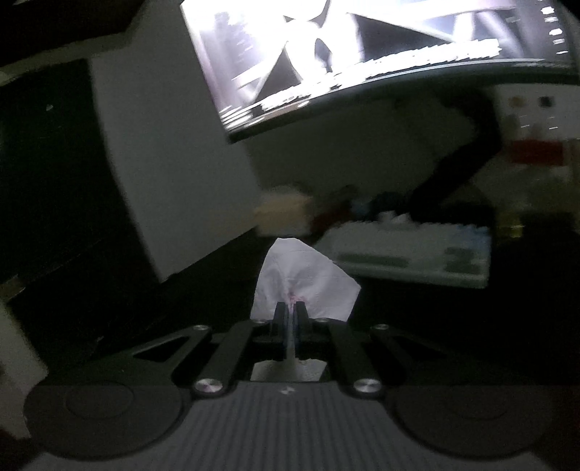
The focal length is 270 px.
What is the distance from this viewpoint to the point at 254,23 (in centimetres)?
32.3

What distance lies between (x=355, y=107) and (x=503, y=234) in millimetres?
419

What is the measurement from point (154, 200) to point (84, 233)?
39.4 cm

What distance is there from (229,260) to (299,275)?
18.02 inches

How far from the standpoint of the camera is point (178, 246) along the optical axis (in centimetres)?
125.3

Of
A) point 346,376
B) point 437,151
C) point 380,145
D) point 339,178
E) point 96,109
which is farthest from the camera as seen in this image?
point 96,109

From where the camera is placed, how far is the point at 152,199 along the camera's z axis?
1171 mm

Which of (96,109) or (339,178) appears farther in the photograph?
(96,109)

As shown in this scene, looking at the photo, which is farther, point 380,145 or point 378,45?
point 380,145

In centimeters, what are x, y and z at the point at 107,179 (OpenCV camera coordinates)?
(-88.2, -32.9, 106.3)

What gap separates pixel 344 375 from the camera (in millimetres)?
63

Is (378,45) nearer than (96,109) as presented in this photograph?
Yes

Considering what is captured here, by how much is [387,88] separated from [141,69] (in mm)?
1227

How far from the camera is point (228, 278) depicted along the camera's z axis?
1.669 feet

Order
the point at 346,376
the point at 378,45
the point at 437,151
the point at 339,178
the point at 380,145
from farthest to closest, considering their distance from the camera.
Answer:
the point at 339,178 > the point at 380,145 > the point at 437,151 > the point at 378,45 > the point at 346,376

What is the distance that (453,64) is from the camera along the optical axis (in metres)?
0.216

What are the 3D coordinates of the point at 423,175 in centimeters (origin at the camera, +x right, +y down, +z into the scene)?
(29.6, -15.9, 53.1)

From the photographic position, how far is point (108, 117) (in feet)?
3.272

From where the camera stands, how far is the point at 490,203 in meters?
0.452

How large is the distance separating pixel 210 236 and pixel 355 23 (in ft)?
3.309

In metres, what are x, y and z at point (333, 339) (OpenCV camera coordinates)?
(0.013, 0.028, 0.079)

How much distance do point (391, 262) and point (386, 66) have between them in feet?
0.890

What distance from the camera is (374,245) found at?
42.1cm
